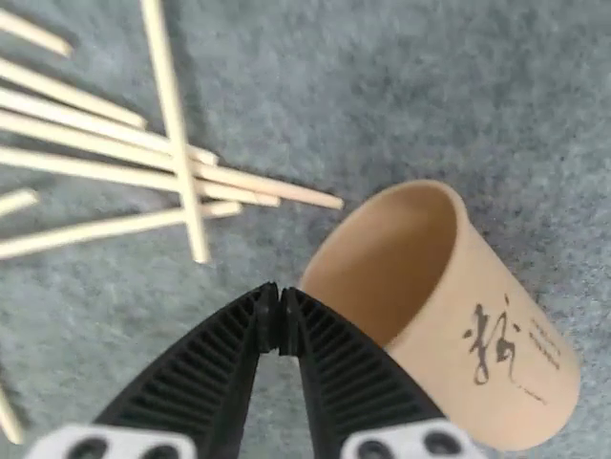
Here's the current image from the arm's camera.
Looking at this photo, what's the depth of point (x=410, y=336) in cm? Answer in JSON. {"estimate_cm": 11.3}
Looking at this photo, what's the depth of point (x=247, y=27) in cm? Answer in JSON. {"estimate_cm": 15.2}
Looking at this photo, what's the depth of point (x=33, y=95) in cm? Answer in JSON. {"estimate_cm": 15.5}
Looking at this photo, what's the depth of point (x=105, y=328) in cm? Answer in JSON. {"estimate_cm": 18.6}
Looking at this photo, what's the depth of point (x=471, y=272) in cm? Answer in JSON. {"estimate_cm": 11.9}
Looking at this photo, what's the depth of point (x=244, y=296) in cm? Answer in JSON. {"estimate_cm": 12.2}
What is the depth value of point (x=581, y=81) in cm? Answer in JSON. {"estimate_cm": 16.3}
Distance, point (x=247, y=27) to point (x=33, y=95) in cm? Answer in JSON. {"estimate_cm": 8.1}
